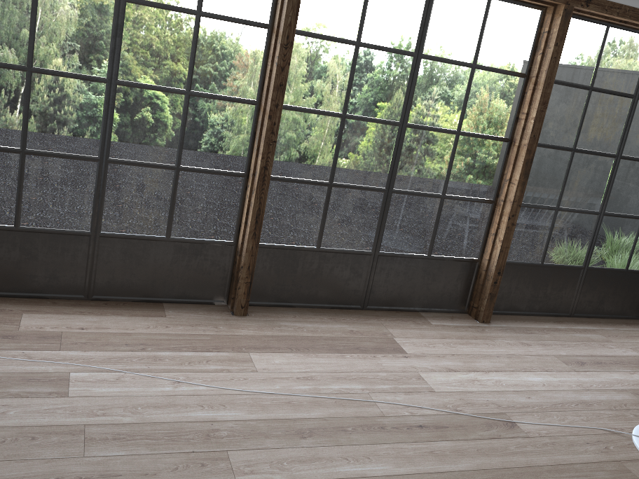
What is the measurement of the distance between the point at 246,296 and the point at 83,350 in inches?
40.4

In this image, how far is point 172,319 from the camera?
355cm

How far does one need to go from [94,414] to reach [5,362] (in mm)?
571

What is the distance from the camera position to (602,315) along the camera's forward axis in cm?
501

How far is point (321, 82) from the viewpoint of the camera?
11.9ft

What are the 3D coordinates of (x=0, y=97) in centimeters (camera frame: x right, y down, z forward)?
(-164, -73, 307)

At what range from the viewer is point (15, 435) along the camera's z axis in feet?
7.79

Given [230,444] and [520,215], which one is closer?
[230,444]

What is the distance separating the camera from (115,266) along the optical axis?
3.57 m

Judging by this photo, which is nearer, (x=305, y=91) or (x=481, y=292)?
(x=305, y=91)

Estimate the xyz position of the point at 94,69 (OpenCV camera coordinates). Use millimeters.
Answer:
(-1190, -897, 3178)

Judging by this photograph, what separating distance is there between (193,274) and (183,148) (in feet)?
2.54

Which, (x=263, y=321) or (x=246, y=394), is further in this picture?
(x=263, y=321)

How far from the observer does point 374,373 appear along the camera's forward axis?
134 inches

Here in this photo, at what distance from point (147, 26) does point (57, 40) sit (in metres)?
0.46

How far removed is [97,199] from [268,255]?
1.08m

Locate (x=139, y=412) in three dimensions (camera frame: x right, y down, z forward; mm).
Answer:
(-766, 736, 2672)

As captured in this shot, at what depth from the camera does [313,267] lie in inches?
158

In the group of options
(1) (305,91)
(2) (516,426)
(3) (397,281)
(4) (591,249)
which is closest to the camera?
(2) (516,426)

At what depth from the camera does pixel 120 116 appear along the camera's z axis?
3301 millimetres

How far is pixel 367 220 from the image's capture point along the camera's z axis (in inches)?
158

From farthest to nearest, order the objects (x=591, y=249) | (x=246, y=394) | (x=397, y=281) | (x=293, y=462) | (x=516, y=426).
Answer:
(x=591, y=249)
(x=397, y=281)
(x=516, y=426)
(x=246, y=394)
(x=293, y=462)

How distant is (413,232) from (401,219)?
0.13 m
